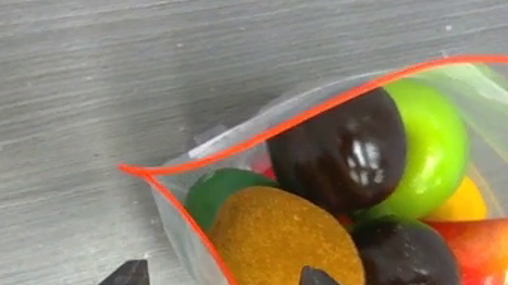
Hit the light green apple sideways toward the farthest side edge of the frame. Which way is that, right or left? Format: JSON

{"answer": "left"}

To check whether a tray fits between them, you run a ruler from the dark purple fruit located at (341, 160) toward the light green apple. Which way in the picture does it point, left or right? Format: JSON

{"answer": "right"}

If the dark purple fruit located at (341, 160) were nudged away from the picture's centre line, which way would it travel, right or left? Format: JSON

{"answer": "right"}

